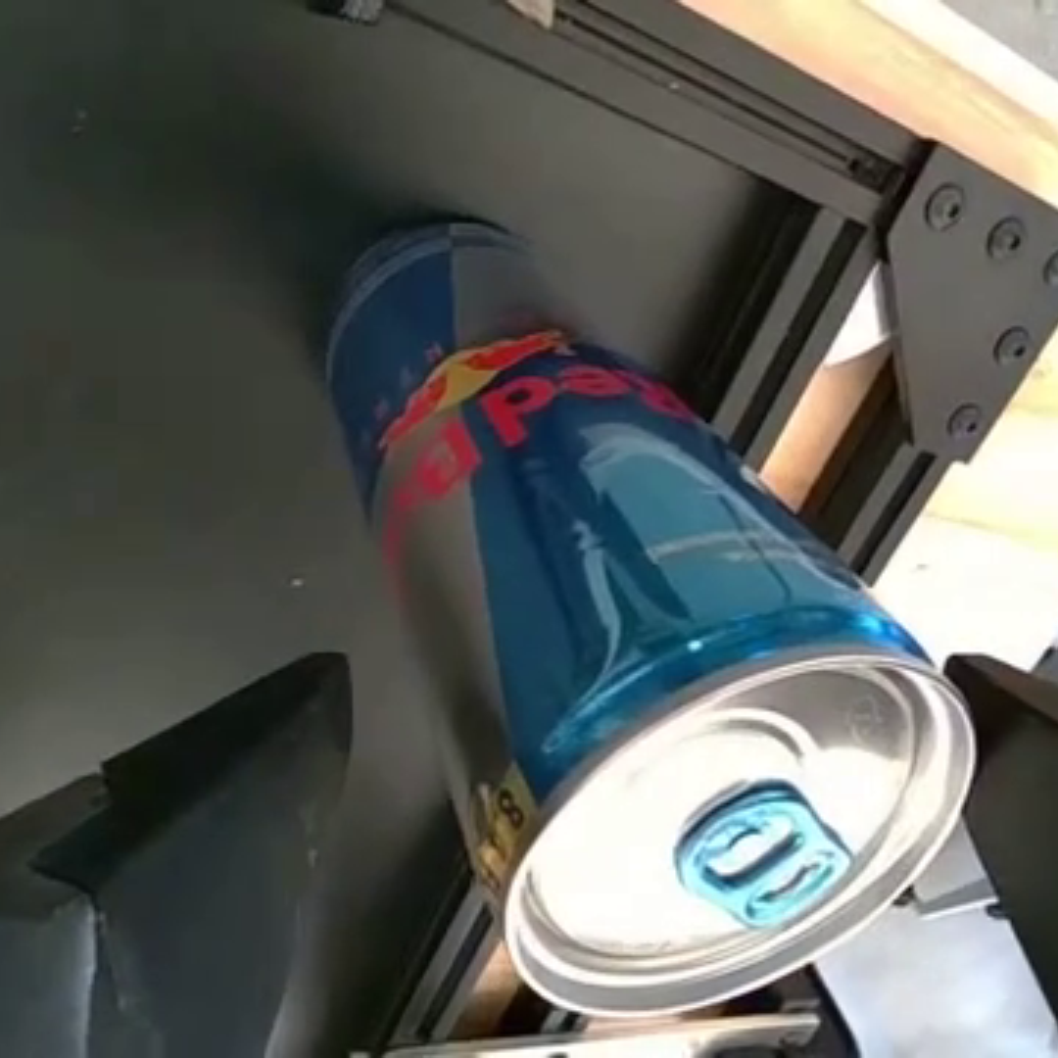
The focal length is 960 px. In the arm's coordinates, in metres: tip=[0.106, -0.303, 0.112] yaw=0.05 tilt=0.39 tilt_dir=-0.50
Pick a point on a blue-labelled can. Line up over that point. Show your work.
Blue-labelled can: pixel (706, 733)
Spot straight below the gripper: (645, 694)
Error right in the image ≈ -0.003 m
Error up in the image ≈ 0.013 m (measured in the arm's xy plane; from this camera angle, the point appears below the landing spot)
Image right, in the arm's axes = (cos(yaw), sin(yaw)) = (cos(0.05), sin(0.05)) = (0.999, 0.050)
Image up, in the arm's axes = (-sin(yaw), cos(yaw)) = (-0.050, 0.999)
Move = error right · image right + error up · image up = -0.003 · (0.999, 0.050) + 0.013 · (-0.050, 0.999) = (-0.004, 0.013) m
New position = tip + move = (0.106, -0.303) + (-0.004, 0.013) = (0.102, -0.290) m
Length of the move = √((-0.004)² + 0.013²) = 0.014 m
Lined up already (within 0.02 m)? 0.014 < 0.02, so yes
